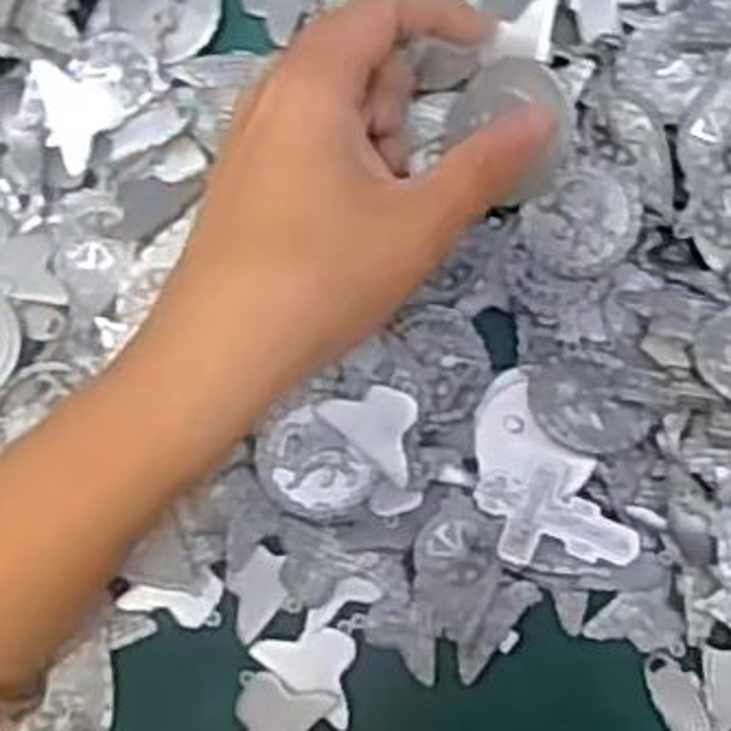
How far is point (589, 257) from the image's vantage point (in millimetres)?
374

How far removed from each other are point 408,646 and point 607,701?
2.51 inches

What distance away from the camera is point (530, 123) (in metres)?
0.328

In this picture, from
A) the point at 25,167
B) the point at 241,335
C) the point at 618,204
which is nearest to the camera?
the point at 241,335

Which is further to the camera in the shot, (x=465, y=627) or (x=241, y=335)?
(x=465, y=627)

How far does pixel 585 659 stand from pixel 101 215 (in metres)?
0.211

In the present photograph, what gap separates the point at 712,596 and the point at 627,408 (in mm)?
64

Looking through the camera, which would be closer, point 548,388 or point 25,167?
point 548,388

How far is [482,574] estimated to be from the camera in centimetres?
38.2

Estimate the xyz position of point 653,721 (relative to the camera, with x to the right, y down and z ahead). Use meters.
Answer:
(0.088, 0.109, 0.382)

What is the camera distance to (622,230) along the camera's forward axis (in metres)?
0.372

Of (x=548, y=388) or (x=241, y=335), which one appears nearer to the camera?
(x=241, y=335)

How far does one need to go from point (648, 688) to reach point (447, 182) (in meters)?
0.174

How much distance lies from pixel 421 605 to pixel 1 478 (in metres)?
0.140

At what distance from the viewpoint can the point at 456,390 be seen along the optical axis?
1.273 feet

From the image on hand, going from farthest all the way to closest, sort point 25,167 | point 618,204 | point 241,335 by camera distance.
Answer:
point 25,167, point 618,204, point 241,335

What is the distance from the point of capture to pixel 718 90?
362 millimetres

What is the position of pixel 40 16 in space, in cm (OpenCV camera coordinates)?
(-10.4, -11.2, 40.4)

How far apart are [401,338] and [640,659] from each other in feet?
0.407

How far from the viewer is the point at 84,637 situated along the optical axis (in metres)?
0.401

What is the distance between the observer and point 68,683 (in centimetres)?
39.9

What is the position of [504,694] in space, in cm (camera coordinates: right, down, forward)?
(4.3, 10.2, 39.1)

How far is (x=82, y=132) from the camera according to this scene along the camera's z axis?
1.347 feet
